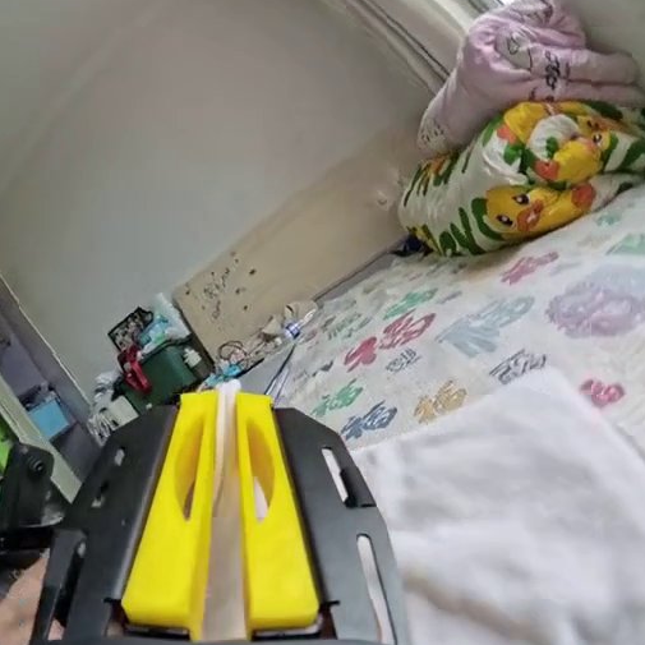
1. What's the camera depth reading for pixel x=461, y=263? [feet] Roughly is fine. Number only.
4
2. What's the camera depth reading for pixel x=40, y=171? [feet] Roughly is fine. Number only.
7
3. What's the camera depth reading for pixel x=521, y=288? [feet] Roughly is fine. Number only.
2
4. What's the camera depth reading for pixel x=146, y=261? [feet] Roughly is fine. Number only.
8
5. What's the camera depth reading for pixel x=56, y=259? [feet] Roughly is fine. Number only.
8
6. What's the camera depth reading for pixel x=65, y=314? [feet] Roughly is fine. Number only.
8
7. quick q: pixel x=322, y=598 under 0.087 feet from the cam? Yes or no?
no
